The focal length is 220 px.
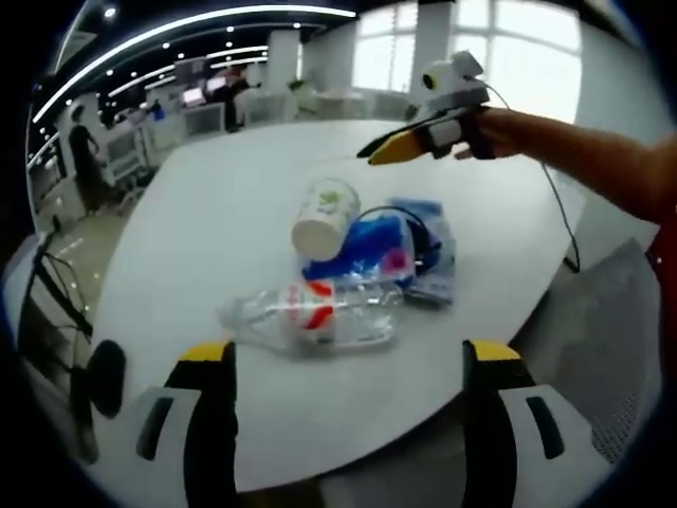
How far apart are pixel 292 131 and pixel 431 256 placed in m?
0.850

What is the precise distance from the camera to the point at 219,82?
12.630 feet

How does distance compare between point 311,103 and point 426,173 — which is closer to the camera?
point 426,173

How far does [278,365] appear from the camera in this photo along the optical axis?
185mm

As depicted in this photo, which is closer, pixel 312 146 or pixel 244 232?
pixel 244 232

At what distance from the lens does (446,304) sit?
249 mm

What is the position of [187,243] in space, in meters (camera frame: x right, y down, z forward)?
(-0.259, -0.009, 0.299)

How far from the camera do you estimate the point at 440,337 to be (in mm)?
216

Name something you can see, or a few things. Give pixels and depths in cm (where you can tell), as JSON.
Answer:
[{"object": "paper cup", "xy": [323, 217], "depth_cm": 21.5}, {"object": "smooth white tabletop", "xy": [212, 201], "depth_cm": 39.7}, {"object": "thin black cable", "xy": [423, 239]}, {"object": "flat blue-and-clear pouch", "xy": [435, 259]}, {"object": "glossy blue packet", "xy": [370, 248], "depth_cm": 25.2}]

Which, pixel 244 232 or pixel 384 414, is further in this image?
pixel 244 232

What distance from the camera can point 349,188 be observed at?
0.865 feet

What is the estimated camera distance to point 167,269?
254 millimetres

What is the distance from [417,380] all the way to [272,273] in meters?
0.206

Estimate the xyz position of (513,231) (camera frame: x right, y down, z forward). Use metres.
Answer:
(0.359, -0.039, 0.388)

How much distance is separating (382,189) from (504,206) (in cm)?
33.0

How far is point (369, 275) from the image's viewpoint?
0.804ft

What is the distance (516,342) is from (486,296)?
7.9cm

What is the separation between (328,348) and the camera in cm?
20.3
